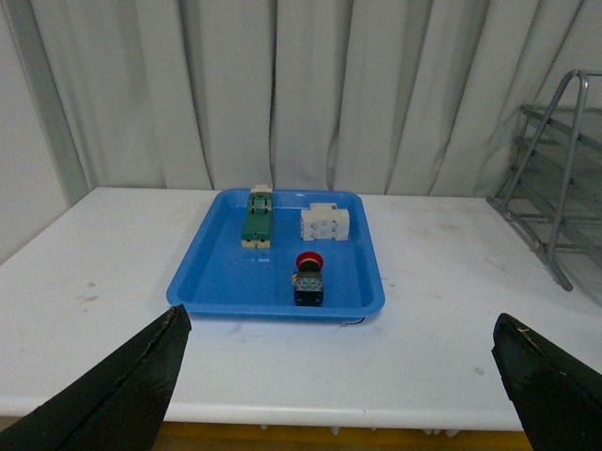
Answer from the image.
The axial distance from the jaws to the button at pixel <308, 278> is 30.1cm.
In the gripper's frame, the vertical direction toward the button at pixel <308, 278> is down.
